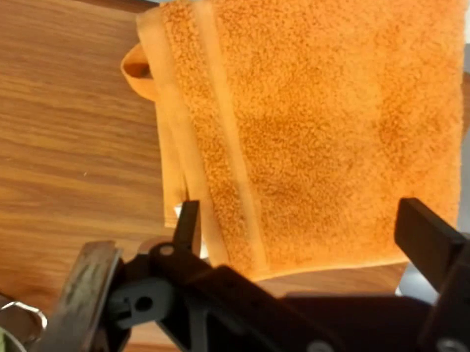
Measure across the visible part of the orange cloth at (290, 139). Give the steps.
Actual size: about 15.8 cm
Edges: (159, 139), (461, 139)
Apparent size = 461 - 159 = 302 px
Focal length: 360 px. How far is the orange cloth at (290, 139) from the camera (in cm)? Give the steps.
Depth = focal length * actual size / apparent size = 360 * 15.8 / 302 = 18.8 cm
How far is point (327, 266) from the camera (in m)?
0.205
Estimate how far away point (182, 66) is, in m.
0.176
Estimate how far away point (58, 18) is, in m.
0.198
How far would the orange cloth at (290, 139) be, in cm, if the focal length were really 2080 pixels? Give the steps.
Depth = focal length * actual size / apparent size = 2080 * 15.8 / 302 = 108.8 cm
